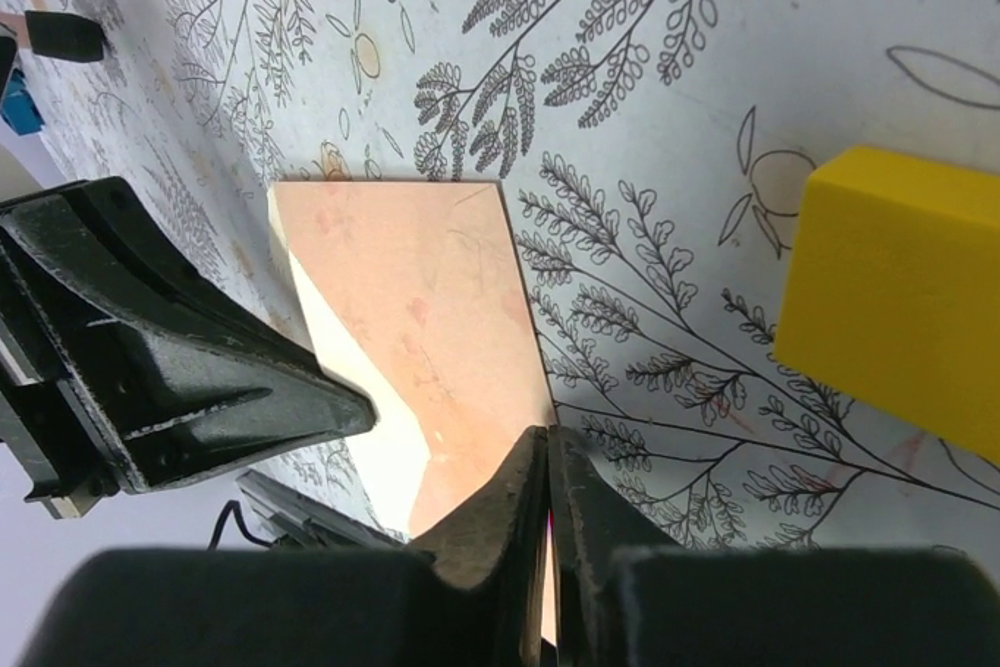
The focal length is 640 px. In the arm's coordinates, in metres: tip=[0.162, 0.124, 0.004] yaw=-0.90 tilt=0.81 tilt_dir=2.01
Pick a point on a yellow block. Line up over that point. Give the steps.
Yellow block: at (975, 311)
Where the gripper would land: (557, 431)
Error right in the picture ≈ 0.067 m
Error up in the picture ≈ 0.075 m
Picture right, in the arm's axes = (cos(yaw), sin(yaw)) = (cos(-0.90), sin(-0.90)) = (0.622, -0.783)
Picture up, in the arm's axes = (-sin(yaw), cos(yaw)) = (0.783, 0.622)
Move = error right × picture right + error up × picture up = 0.067 × (0.622, -0.783) + 0.075 × (0.783, 0.622) = (0.100, -0.006) m
New position = tip + move = (0.162, 0.124) + (0.100, -0.006) = (0.262, 0.118) m
Length of the move = √(0.100² + (-0.006)²) = 0.100 m
Lined up before moving (within 0.02 m)? 0.100 ≥ 0.02, so no
